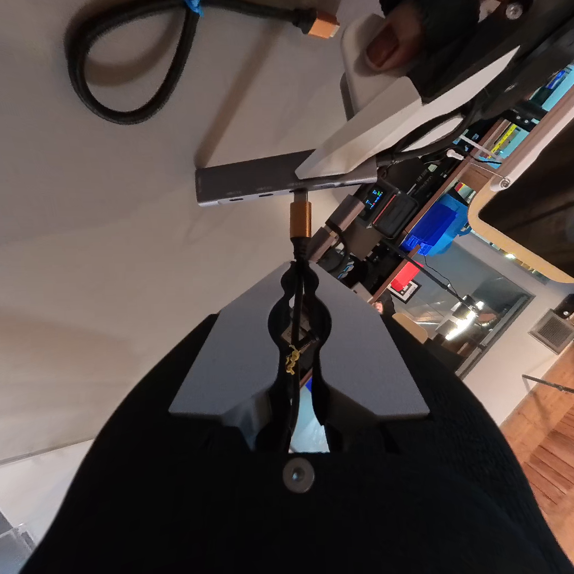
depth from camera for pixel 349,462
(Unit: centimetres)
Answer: 5.1 centimetres from the camera.
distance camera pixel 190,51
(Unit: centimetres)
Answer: It's about 11.3 centimetres away.
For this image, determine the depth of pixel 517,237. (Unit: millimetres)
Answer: Roughly 414 millimetres from the viewpoint.
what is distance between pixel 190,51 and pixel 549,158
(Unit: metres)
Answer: Approximately 0.479 metres.
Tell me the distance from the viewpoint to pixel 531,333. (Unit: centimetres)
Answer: Approximately 324.6 centimetres.
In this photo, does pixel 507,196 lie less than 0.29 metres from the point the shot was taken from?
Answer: No
